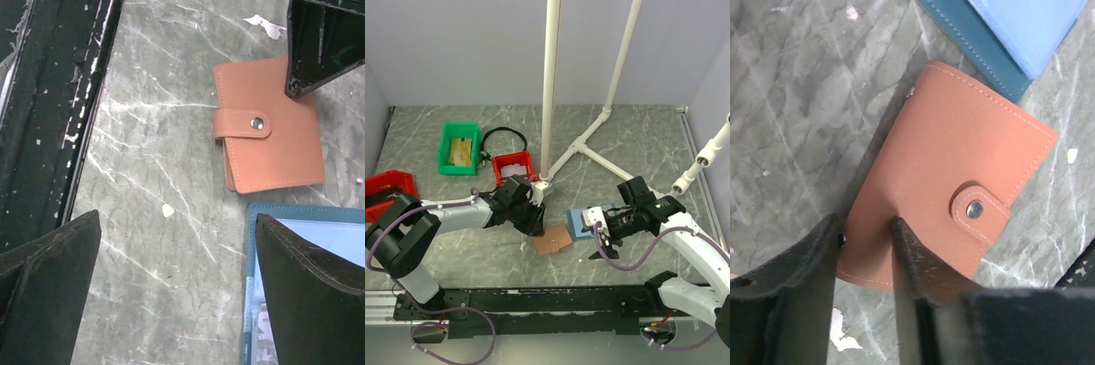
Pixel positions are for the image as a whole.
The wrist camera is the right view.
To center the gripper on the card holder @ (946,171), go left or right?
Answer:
right
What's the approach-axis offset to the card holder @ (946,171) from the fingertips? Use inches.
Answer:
0.8 in
